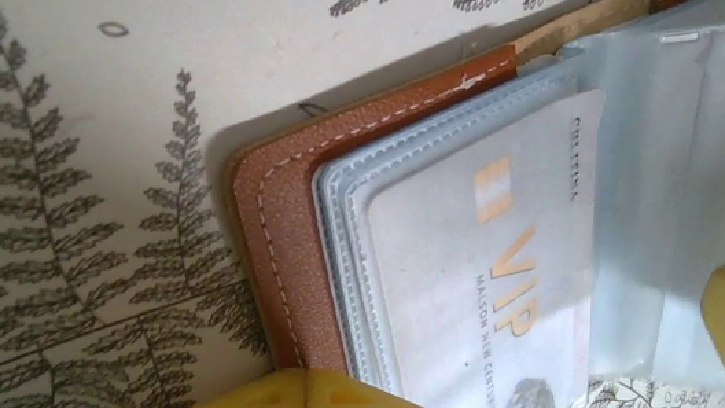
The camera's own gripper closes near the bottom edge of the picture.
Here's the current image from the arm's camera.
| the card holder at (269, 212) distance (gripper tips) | 3.6 cm |
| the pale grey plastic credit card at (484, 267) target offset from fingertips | 3.4 cm to the right, 1.6 cm up and 1.6 cm forward |
